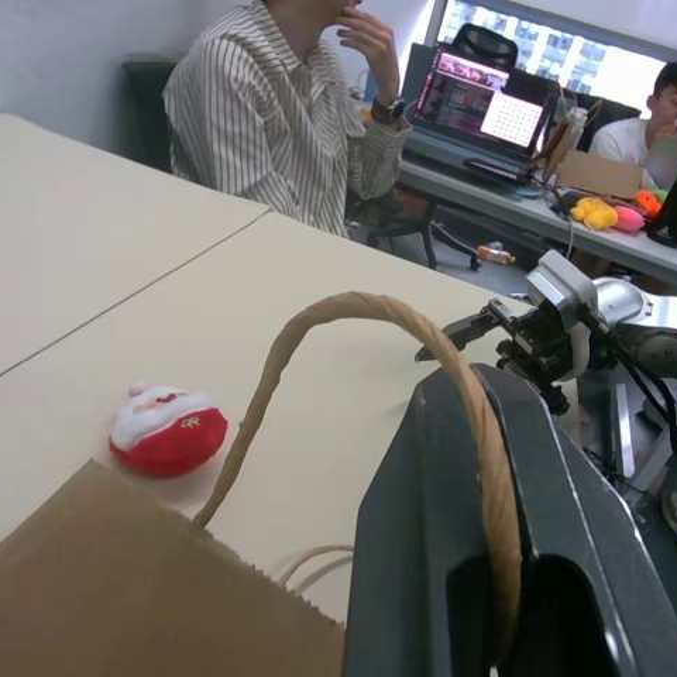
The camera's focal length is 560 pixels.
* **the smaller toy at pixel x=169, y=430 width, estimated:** 6 centimeters
